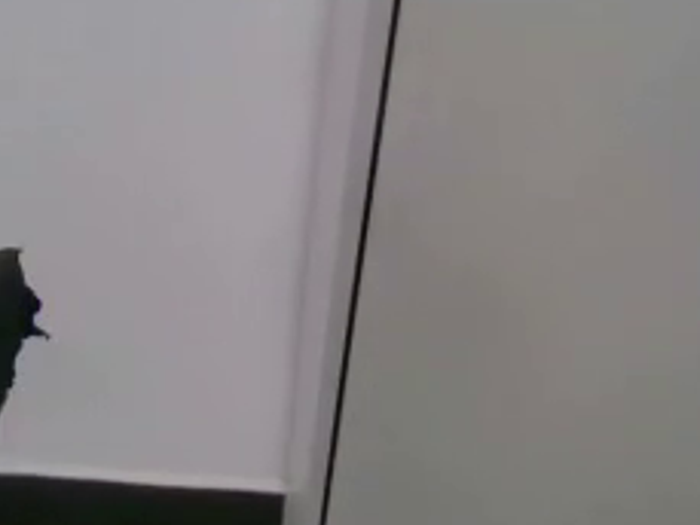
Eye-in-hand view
the point at x=258, y=514 z distance from camera ... 94 centimeters.
the point at x=637, y=288 z distance from camera ... 49 centimeters.
the point at x=496, y=303 z distance from camera ... 48 centimeters.
the point at x=136, y=434 z distance from camera ... 91 centimeters.
the point at x=362, y=410 z distance from camera ... 52 centimeters.
the point at x=594, y=489 z distance from camera ... 57 centimeters.
